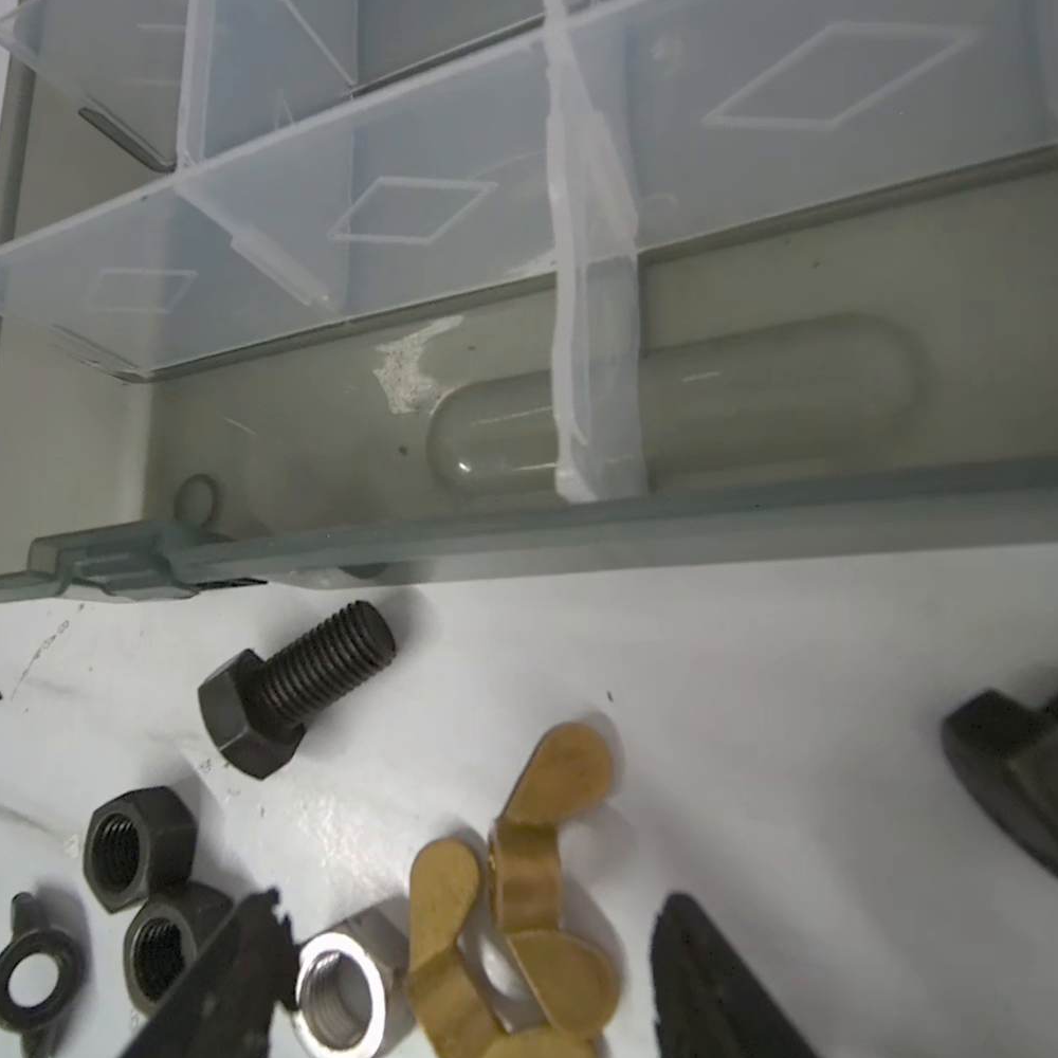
Input: A curtain is raised over the photo from its bottom edge. Which of the brass wing nut at pixel (x=567, y=781) or the silver nut at pixel (x=349, y=1019) gets covered first?
Output: the silver nut
Input: To drag a selection box from the center of the black bolt at pixel (x=257, y=701) to the center of the silver nut at pixel (x=349, y=1019) in top-origin pixel coordinates, would the y displacement be negative or positive?
Output: positive
Input: If a reach ended at the brass wing nut at pixel (x=567, y=781) instead of the black bolt at pixel (x=257, y=701), which way must the arm go to fix it, right or left?
Output: left
Input: Coming at the brass wing nut at pixel (x=567, y=781) from the same side as the silver nut at pixel (x=349, y=1019): is that the left or right in the camera image?
Output: left
Input: If the silver nut at pixel (x=349, y=1019) were pushed a little toward the left edge of the frame, would it get farther from the centre?
Output: yes
